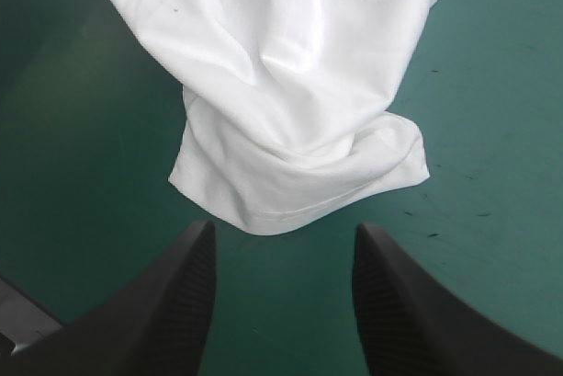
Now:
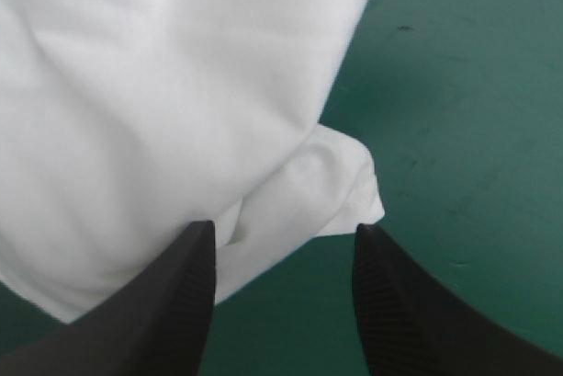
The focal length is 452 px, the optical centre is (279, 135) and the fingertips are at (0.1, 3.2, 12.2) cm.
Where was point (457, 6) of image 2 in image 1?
[460, 61]
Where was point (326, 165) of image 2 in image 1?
[397, 133]
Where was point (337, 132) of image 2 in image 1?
[401, 117]
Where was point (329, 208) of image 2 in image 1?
[399, 154]
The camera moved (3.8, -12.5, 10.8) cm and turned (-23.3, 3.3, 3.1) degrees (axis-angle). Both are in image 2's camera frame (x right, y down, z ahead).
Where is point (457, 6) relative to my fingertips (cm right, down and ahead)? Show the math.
In image 1: (460, 61)
Lens distortion: small
Without the rotation = (460, 61) rotated by (23.3, -3.3, -3.1) degrees = (448, -161)
Shift in y = -161 − 6 = -167 px
Pixels from centre = -161 − 135 = -296 px
Depth = (focal length × move down − pixels from centre × move ahead) ÷ shift = (452 × (-12.5) − (-296) × 10.8) ÷ (-167) = (-5650 − (-3196.8)) ÷ (-167) = -2453.2 ÷ (-167) = 14.7 cm
Right of the camera = (x − centre x) × depth ÷ focal length = (457 − 279) × 14.7 ÷ 452 = 5.8 cm
Down from the camera = (y − centre y) × depth ÷ focal length = (6 − 135) × 14.7 ÷ 452 = -4.2 cm
From the fingertips = (right, down, depth) − fingertips = (5.8, -4.2, 14.7) − (0.1, 3.2, 12.2) = (5.7, -7.4, 2.5) cm
Would closing now pinch that exact spot? no
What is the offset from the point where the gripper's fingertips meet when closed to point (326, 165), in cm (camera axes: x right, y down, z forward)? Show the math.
In image 1: (397, 133)
Lens distortion: small
Without the rotation = (397, 133) rotated by (23.3, -3.3, -3.1) degrees = (373, -67)
Shift in y = -67 − 165 = -232 px
Pixels from centre = -67 − 135 = -202 px
Depth = (focal length × move down − pixels from centre × move ahead) ÷ shift = (452 × (-12.5) − (-202) × 10.8) ÷ (-232) = (-5650 − (-2181.6)) ÷ (-232) = -3468.4 ÷ (-232) = 15.0 cm
Right of the camera = (x − centre x) × depth ÷ focal length = (326 − 279) × 15.0 ÷ 452 = 1.6 cm
Down from the camera = (y − centre y) × depth ÷ focal length = (165 − 135) × 15.0 ÷ 452 = 1.0 cm
From the fingertips = (right, down, depth) − fingertips = (1.6, 1.0, 15.0) − (0.1, 3.2, 12.2) = (1.5, -2.2, 2.8) cm
Would closing now pinch that exact spot? no
